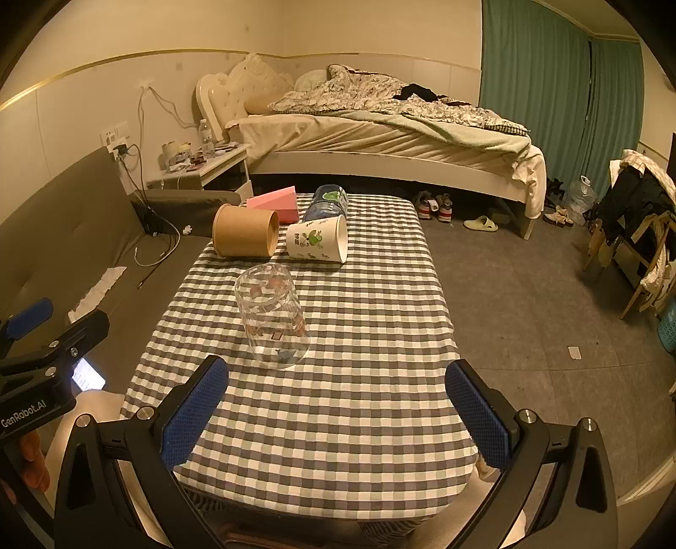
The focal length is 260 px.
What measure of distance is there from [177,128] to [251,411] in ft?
5.146

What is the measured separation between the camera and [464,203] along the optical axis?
1560 mm

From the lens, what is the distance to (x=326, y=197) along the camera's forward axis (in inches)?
16.78

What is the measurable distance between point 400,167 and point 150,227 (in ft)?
4.193

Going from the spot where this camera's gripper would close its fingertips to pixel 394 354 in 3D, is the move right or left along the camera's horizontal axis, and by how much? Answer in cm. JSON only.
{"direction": "right", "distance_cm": 6.1}

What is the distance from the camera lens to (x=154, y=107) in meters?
0.852

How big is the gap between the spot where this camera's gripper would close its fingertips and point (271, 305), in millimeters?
118

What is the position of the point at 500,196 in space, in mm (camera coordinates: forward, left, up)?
(1264, -956, 513)

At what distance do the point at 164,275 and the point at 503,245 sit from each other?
5.589 ft

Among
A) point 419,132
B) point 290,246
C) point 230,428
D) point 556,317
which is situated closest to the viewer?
point 230,428

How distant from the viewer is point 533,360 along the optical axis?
31.09 inches

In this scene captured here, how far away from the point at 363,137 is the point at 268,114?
26.33 inches

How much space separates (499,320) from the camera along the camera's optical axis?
3.099ft

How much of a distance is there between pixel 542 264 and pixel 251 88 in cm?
236.7

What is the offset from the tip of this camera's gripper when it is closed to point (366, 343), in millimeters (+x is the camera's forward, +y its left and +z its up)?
(164, -30, -33)

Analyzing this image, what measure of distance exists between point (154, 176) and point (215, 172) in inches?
14.67

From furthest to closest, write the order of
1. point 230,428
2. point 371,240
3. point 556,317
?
point 556,317, point 371,240, point 230,428

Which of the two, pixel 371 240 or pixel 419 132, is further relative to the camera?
pixel 419 132

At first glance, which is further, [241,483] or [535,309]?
[535,309]

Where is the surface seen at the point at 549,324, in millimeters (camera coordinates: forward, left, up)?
(908, -978, -194)

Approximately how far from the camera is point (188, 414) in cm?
6.7

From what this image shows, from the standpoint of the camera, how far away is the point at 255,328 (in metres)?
0.238

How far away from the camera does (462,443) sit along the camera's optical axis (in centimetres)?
19.8

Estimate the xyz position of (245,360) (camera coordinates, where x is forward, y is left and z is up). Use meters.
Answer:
(0.276, 0.107, -0.088)

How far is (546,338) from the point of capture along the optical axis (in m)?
0.858

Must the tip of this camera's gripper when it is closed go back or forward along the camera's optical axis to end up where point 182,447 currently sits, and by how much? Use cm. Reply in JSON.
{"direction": "back", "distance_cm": 7.1}

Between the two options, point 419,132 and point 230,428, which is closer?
point 230,428
